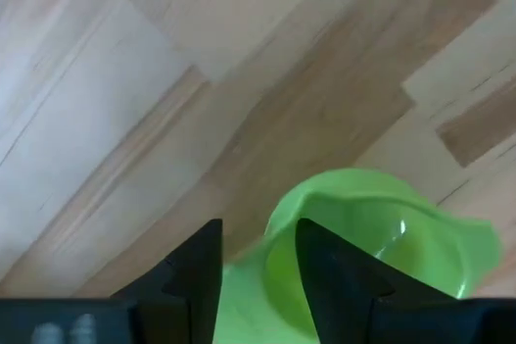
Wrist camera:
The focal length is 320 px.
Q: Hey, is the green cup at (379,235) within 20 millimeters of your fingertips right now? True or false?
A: false
